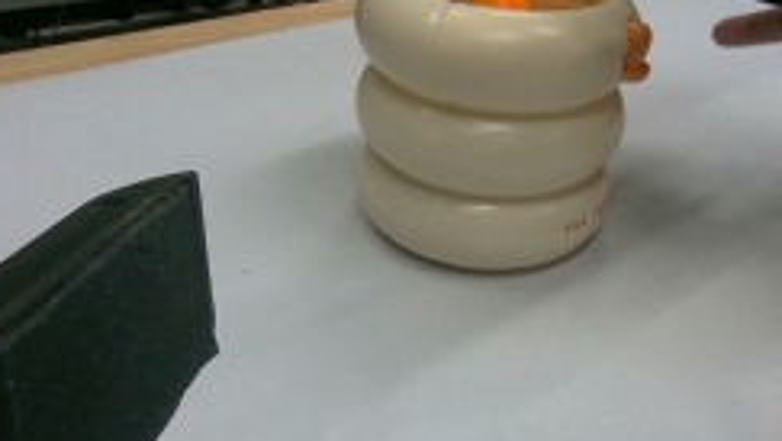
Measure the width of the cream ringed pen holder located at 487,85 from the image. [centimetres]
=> approximately 10 cm
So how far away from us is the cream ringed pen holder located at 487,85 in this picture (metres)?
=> approximately 0.22 m
